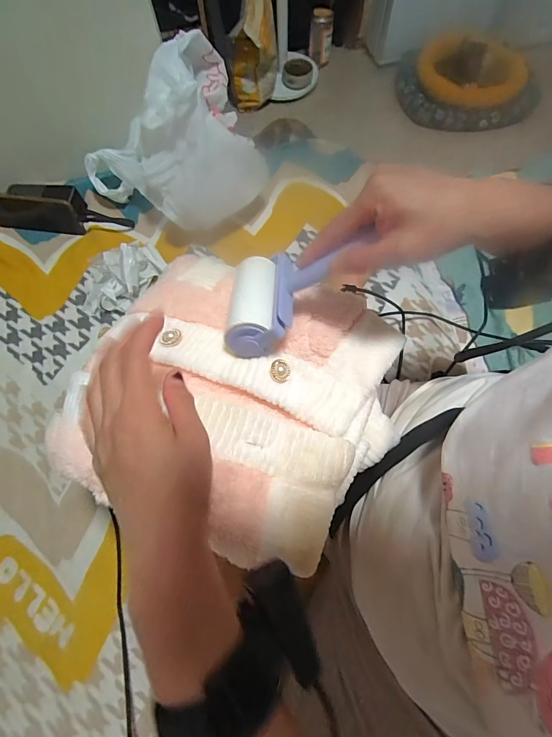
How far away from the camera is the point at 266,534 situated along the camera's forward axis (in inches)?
11.04

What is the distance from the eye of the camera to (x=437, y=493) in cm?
30.5

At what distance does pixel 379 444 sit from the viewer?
1.167 ft

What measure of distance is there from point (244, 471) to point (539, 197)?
30.8 cm

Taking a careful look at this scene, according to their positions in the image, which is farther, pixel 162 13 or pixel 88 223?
pixel 162 13

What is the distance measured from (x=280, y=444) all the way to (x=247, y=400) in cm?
5.0

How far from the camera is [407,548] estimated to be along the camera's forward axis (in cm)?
29.7

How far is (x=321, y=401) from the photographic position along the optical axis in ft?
1.062

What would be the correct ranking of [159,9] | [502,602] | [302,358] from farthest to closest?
1. [159,9]
2. [302,358]
3. [502,602]

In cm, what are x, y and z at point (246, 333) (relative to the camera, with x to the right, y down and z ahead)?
(-2.5, -3.0, 30.5)

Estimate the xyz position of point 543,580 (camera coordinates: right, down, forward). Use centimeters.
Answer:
(16.0, 12.7, 21.0)

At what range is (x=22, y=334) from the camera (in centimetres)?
60.3

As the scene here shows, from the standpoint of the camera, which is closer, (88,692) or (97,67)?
(88,692)

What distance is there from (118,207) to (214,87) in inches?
10.78

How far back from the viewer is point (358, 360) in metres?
0.341

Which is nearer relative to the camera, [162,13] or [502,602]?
[502,602]

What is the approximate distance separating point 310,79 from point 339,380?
161.0 cm

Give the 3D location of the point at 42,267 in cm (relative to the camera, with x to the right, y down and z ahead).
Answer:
(-42.7, -18.5, 64.2)

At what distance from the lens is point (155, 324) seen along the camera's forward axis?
0.838 feet

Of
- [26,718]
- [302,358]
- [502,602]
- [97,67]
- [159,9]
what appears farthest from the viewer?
[159,9]

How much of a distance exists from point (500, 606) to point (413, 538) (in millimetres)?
76

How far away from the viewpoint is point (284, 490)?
29.5cm

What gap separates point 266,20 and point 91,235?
3.694ft
